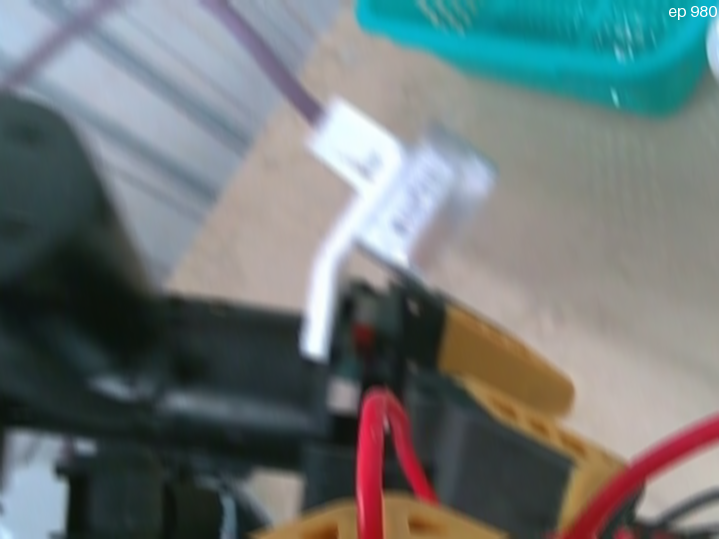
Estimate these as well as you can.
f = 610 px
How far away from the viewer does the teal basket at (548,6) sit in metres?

0.503

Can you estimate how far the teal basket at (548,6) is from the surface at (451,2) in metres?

0.079

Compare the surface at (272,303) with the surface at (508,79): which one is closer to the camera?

surface at (508,79)

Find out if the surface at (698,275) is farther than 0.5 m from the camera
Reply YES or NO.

NO

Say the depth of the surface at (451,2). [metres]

0.518

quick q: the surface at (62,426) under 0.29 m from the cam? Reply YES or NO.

YES

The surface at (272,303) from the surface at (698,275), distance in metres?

0.354

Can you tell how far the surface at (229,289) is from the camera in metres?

0.615

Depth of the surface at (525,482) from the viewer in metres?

0.153

